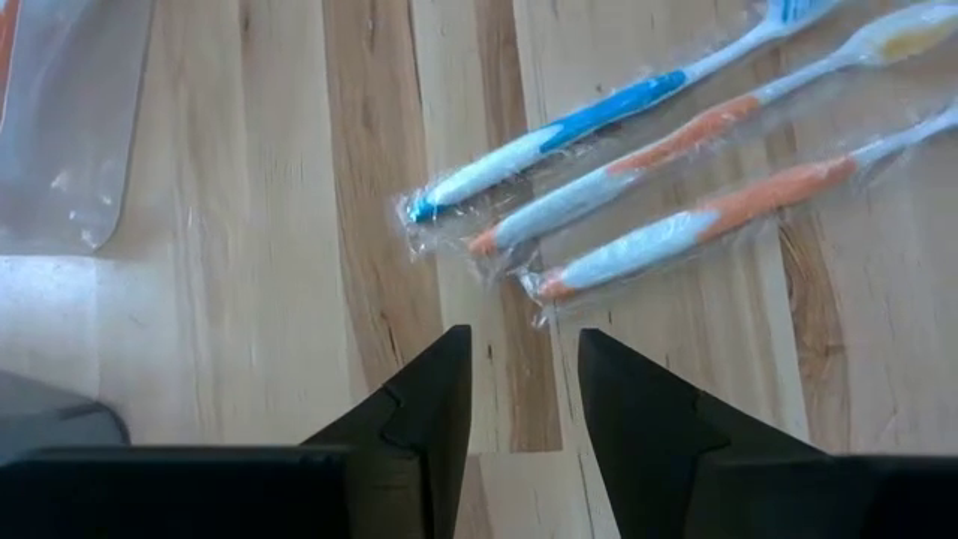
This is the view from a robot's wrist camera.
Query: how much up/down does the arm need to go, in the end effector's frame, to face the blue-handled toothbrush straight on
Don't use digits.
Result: Up by fifty-nine millimetres.
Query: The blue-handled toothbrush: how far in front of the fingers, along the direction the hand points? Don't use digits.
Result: One hundred three millimetres.
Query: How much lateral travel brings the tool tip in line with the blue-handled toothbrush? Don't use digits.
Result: Right by fifty-five millimetres.
